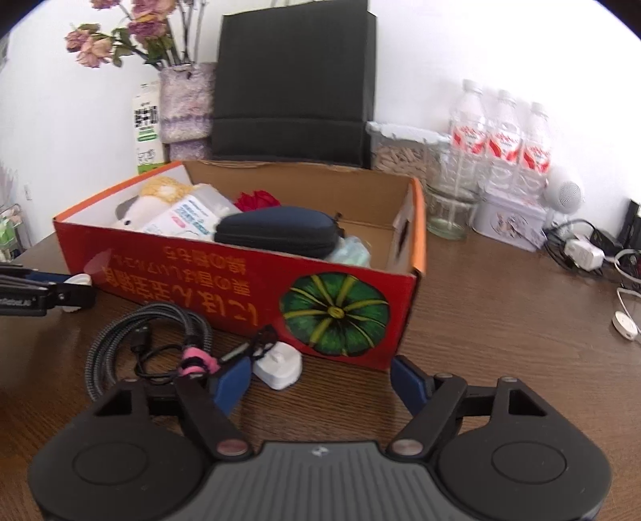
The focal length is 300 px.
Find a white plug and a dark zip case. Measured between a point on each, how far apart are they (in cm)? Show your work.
White plug: pixel (279, 367), depth ≈ 16.2 cm
Dark zip case: pixel (277, 233), depth ≈ 15.4 cm
Gap across the image ≈ 7.3 cm
Depth gap = 16.2 - 15.4 = 0.8 cm
Distance = sqrt(gap across the image^2 + depth gap^2) = sqrt(7.3^2 + 0.8^2) = 7.3 cm
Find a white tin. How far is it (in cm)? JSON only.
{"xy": [511, 225], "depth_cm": 34.7}
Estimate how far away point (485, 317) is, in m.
0.22
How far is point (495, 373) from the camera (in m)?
0.17
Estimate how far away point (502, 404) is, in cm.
7.0
